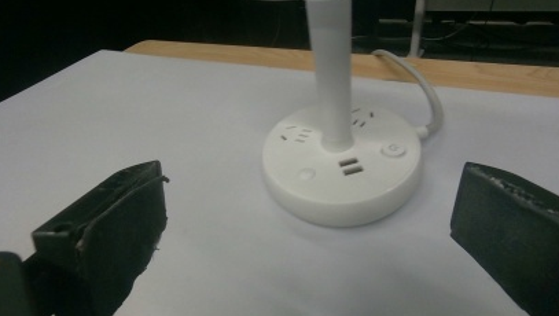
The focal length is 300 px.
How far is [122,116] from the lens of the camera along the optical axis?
368 mm

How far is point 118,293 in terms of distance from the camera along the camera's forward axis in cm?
6.6

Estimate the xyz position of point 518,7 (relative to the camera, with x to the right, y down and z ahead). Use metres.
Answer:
(1.033, -0.651, 1.288)

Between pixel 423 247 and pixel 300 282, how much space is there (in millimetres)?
78

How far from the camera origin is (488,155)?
22.8cm

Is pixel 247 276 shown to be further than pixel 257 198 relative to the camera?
No

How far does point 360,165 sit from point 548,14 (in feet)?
5.596

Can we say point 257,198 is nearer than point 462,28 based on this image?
Yes

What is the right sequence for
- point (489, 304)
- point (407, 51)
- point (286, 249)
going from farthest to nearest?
point (407, 51), point (286, 249), point (489, 304)

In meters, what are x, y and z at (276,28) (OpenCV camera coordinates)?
(-0.015, -0.677, 1.549)

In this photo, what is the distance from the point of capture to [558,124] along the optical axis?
0.787 ft

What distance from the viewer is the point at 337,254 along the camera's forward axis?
188 mm

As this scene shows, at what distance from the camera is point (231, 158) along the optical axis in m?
0.274

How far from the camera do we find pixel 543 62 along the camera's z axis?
1.386 m

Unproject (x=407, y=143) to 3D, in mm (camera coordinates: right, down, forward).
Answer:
(90, -10, 210)

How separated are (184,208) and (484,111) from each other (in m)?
0.272

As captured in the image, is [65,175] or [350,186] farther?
[65,175]

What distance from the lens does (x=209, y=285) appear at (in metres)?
0.187

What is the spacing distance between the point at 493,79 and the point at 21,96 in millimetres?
666

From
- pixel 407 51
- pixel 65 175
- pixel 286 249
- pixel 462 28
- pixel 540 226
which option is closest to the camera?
pixel 540 226

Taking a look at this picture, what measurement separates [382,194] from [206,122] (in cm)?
21.0

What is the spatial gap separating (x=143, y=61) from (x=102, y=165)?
265mm

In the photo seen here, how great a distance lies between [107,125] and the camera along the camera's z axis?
35.7 cm
